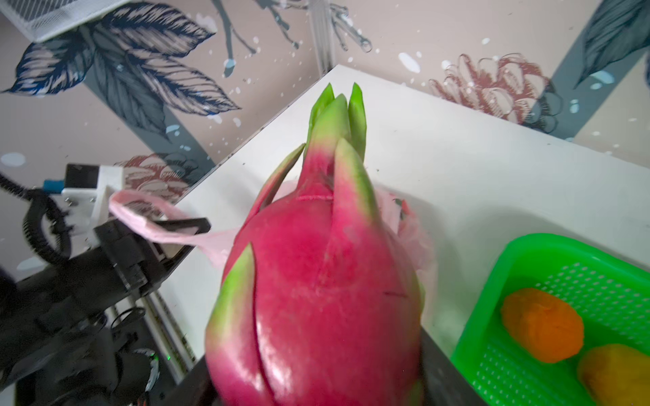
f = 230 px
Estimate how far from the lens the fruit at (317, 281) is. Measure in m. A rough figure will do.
~0.06 metres
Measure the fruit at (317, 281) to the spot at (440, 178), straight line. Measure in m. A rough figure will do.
~0.45 metres
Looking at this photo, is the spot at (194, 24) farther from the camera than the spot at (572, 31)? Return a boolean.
True
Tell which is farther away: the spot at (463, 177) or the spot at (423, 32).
The spot at (423, 32)
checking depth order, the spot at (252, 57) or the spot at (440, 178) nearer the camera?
The spot at (440, 178)
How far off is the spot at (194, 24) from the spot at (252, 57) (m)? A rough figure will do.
~0.14 metres
